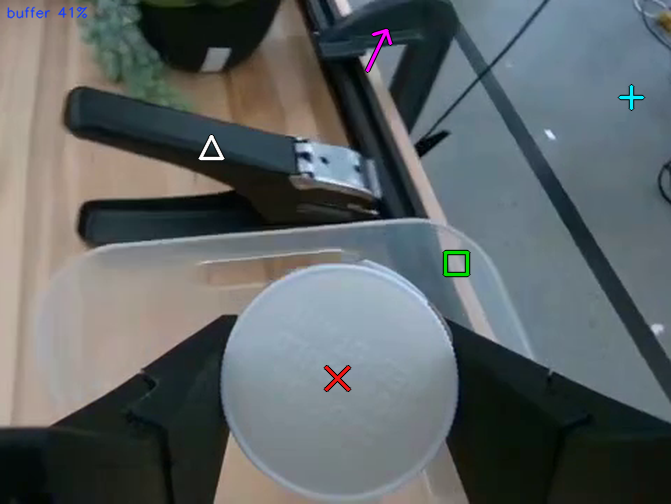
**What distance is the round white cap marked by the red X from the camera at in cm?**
8.4 cm

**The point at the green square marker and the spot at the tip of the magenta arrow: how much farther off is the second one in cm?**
13.3 cm

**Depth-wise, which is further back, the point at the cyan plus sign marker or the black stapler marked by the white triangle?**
the point at the cyan plus sign marker

